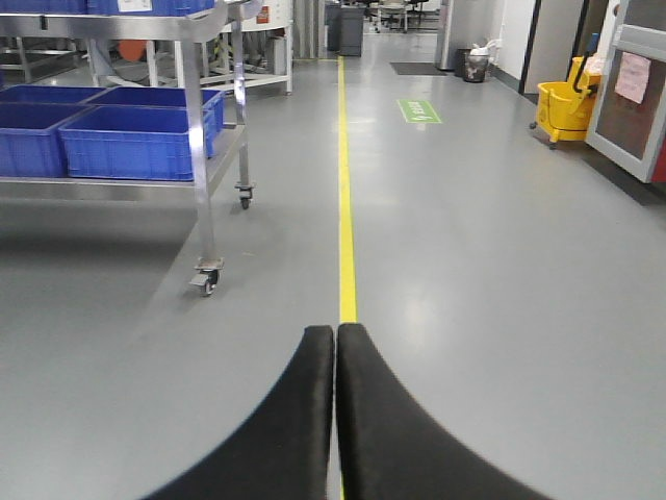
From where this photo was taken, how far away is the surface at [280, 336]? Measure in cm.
160.5
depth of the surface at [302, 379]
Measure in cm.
9.0
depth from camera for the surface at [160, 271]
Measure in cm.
193.9
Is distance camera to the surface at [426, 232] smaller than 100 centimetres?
no
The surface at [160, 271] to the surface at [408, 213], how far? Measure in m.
1.170
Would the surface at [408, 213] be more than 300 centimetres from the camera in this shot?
no
